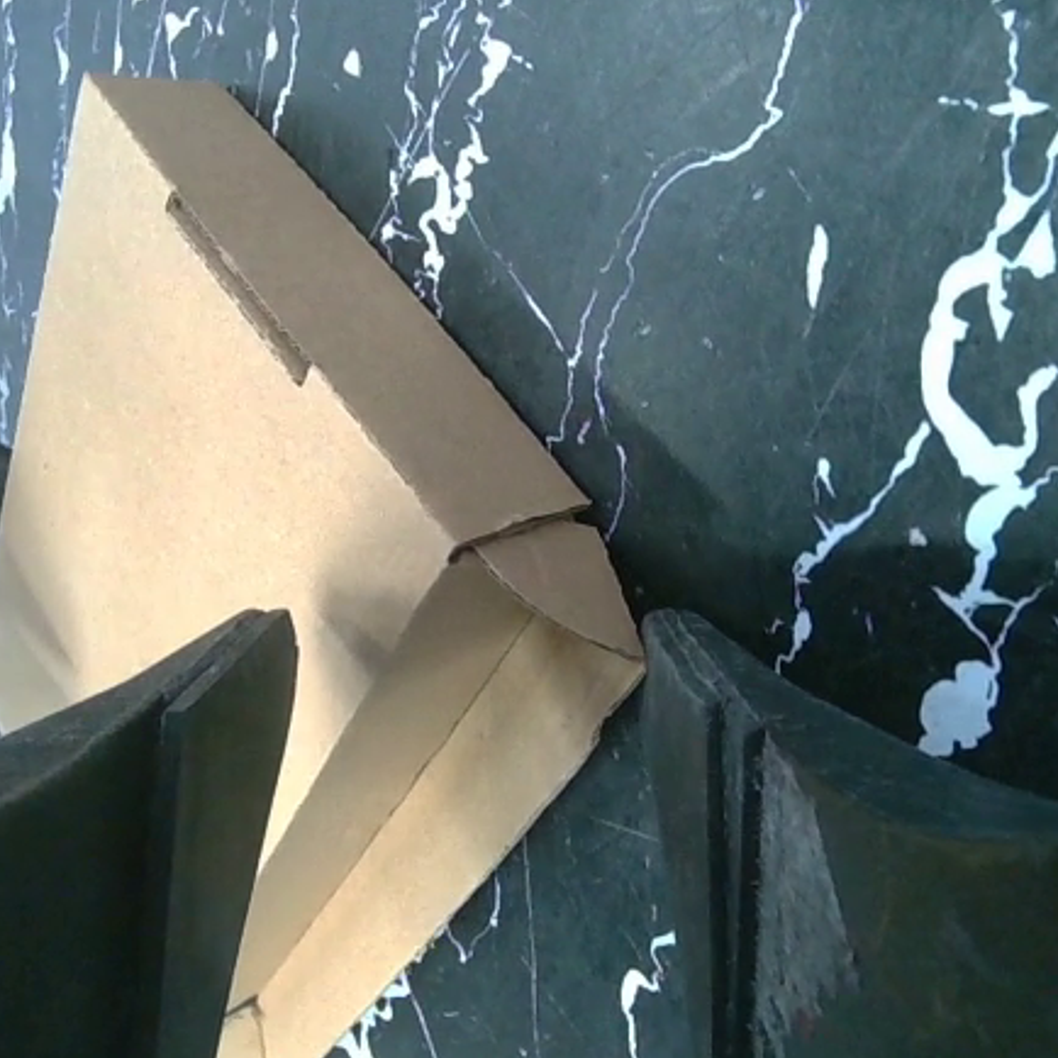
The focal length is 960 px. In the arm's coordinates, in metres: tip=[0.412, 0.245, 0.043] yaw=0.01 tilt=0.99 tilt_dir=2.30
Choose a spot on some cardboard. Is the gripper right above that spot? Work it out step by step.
Cardboard: pixel (259, 432)
Where the gripper would land: (461, 624)
Offset right in the picture ≈ -0.040 m
Offset up in the picture ≈ 0.026 m
Picture right, in the arm's axes = (cos(yaw), sin(yaw)) = (cos(0.01), sin(0.01)) = (1.000, 0.010)
Picture up, in the arm's axes = (-sin(yaw), cos(yaw)) = (-0.010, 1.000)
Move = offset right × picture right + offset up × picture up = -0.040 × (1.000, 0.010) + 0.026 × (-0.010, 1.000) = (-0.040, 0.026) m
New position = tip + move = (0.412, 0.245) + (-0.040, 0.026) = (0.372, 0.271) m
Distance to move = √((-0.040)² + 0.026²) = 0.048 m
Lined up (within 0.02 m)? 0.048 ≥ 0.02, so no
